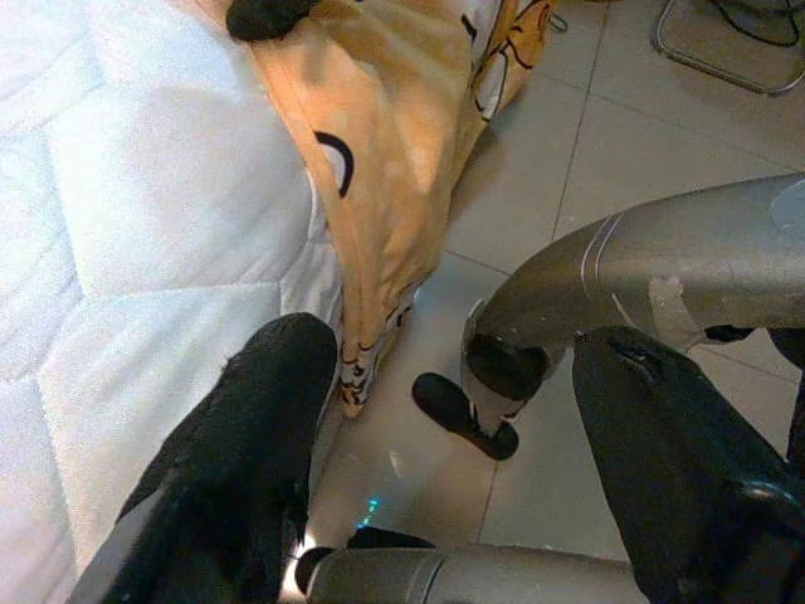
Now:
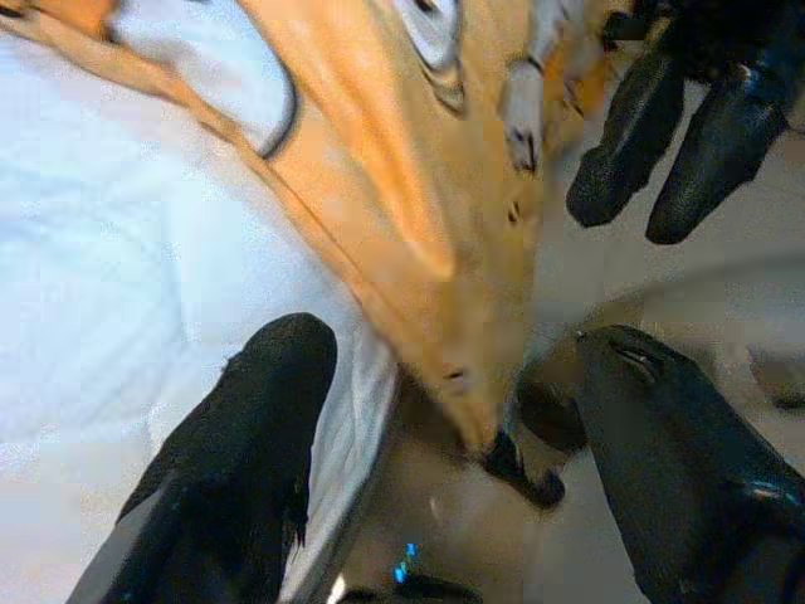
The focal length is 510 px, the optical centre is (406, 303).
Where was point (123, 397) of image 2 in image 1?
[3, 355]
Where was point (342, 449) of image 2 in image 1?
hidden
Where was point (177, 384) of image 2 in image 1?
[71, 339]
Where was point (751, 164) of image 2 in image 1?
moved
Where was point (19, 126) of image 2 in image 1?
out of view
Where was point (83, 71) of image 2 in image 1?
out of view
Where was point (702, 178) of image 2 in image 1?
moved
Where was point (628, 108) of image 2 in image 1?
moved
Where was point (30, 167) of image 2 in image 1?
out of view
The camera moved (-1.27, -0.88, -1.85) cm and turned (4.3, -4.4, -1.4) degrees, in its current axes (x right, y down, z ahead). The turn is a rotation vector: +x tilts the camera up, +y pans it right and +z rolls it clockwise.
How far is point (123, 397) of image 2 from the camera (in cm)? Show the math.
In image 1: (3, 355)
Lens distortion: small
Corrected for the turn = (3, 355) rotated by (-4.3, 4.4, 1.4) degrees = (58, 381)
Disparity in x = 58 - 123 = -65 px
Pixels from centre = 58 - 406 = -348 px
Depth = (focal length * move right - pixels from centre * move ahead) / disparity = (510 * (-1.27) - (-348) * (-1.85)) / (-65) = (-647.7 - 643.8) / (-65) = -1291.5 / (-65) = 19.9 cm
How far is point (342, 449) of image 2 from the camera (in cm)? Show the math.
In image 1: hidden, so can't triangulate
Depth: about 25.2 cm
